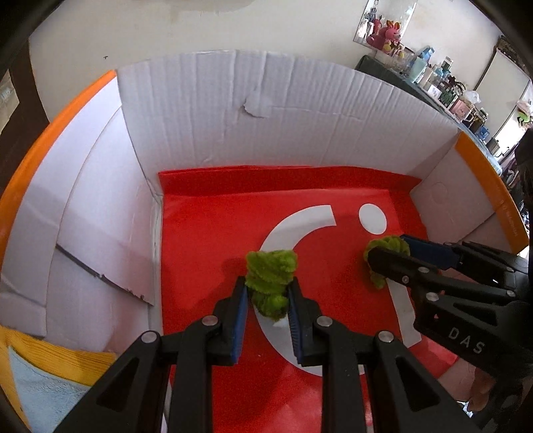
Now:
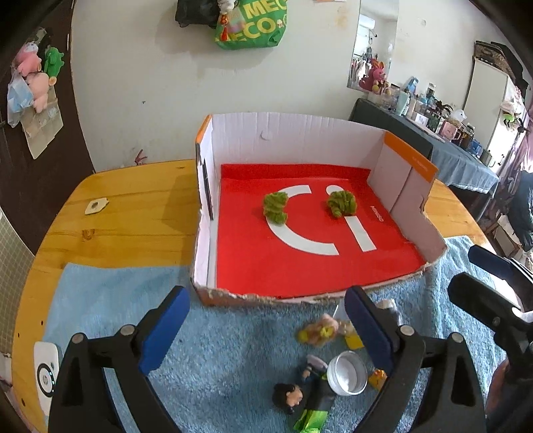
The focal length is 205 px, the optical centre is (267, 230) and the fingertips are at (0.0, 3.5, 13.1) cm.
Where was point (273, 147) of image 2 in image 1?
[270, 133]
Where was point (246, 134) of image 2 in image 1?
[205, 101]
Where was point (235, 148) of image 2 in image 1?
[181, 135]
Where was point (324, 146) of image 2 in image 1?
[371, 137]
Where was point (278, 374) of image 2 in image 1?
out of view
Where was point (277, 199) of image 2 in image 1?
[269, 264]
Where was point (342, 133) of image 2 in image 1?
[405, 120]
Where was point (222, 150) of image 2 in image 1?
[152, 141]
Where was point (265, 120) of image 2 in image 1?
[255, 68]
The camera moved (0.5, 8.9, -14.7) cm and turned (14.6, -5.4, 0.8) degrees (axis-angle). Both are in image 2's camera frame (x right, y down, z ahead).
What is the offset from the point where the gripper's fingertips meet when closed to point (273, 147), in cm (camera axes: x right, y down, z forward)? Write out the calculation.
Match in image 1: (270, 133)
Lens distortion: small
Without the rotation = (270, 133) rotated by (-14.6, 5.4, -0.8) degrees = (288, 191)
Disparity in y = 191 − 147 = 44 px
Pixels from centre = 191 − 230 = -39 px
Depth = (focal length × move down − pixels from centre × move ahead) ÷ disparity = (205 × 8.9 − (-39) × (-14.7)) ÷ 44 = (1824.5 − 573.3) ÷ 44 = 1251.2 ÷ 44 = 28.4 cm
Right of the camera ≈ 0.9 cm
Down from the camera ≈ -12.3 cm
Offset = (right, down, depth) − fingertips = (0.9, -12.3, 28.4) − (0.0, 3.5, 13.1) = (0.9, -15.8, 15.3) cm
Between the fingers? no
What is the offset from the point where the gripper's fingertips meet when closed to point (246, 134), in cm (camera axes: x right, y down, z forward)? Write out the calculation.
Match in image 1: (205, 101)
Lens distortion: noticeable, but triangulation still works here
Without the rotation = (205, 101) rotated by (-14.6, 5.4, -0.8) degrees = (230, 168)
Disparity in y = 168 − 134 = 34 px
Pixels from centre = 168 − 230 = -62 px
Depth = (focal length × move down − pixels from centre × move ahead) ÷ disparity = (205 × 8.9 − (-62) × (-14.7)) ÷ 34 = (1824.5 − 911.4) ÷ 34 = 913.1 ÷ 34 = 26.9 cm
Right of the camera ≈ -3.0 cm
Down from the camera ≈ -13.9 cm
Offset = (right, down, depth) − fingertips = (-3.0, -13.9, 26.9) − (0.0, 3.5, 13.1) = (-3.0, -17.4, 13.8) cm
Between the fingers? no
